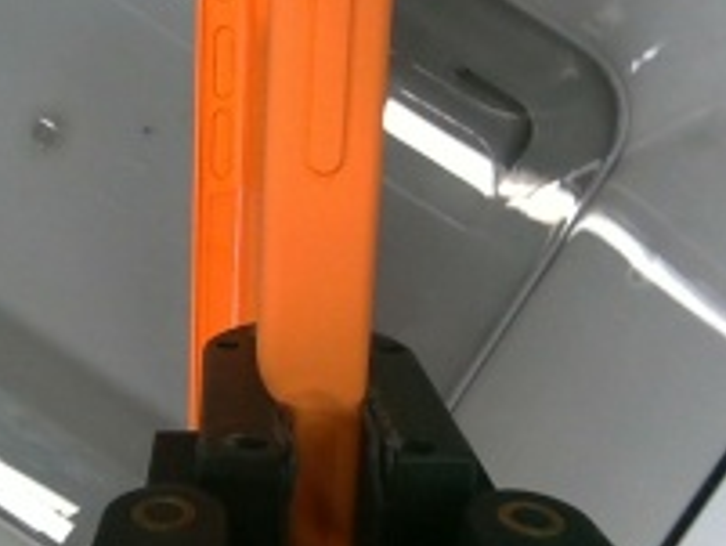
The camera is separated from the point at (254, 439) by 7.2 centimetres.
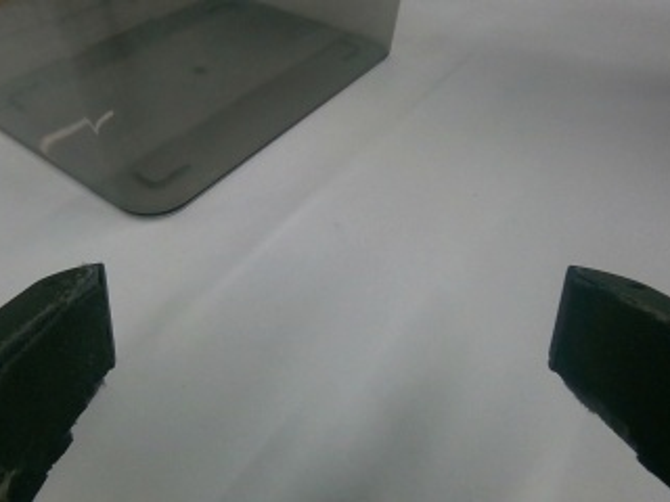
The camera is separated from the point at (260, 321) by 17.0 centimetres.
